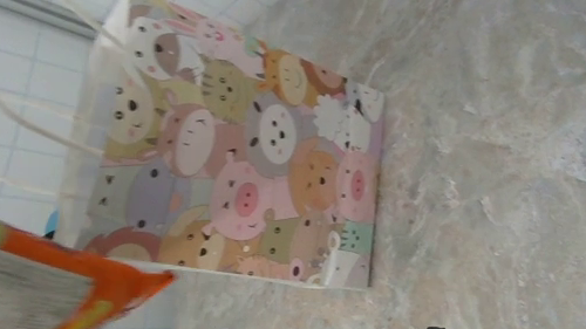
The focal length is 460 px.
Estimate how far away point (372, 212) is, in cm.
46.2
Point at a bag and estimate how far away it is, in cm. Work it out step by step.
Location: (236, 160)
Endpoints: (207, 270), (242, 33)
Span in the image = sqrt((242 - 207)^2 + (270 - 33)^2) = 240 px
Real span ≈ 19.6 cm
Depth = focal length * real span / span in the image = 460 * 19.6 / 240 = 37.6 cm
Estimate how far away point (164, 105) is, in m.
0.32
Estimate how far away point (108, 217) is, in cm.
29.6
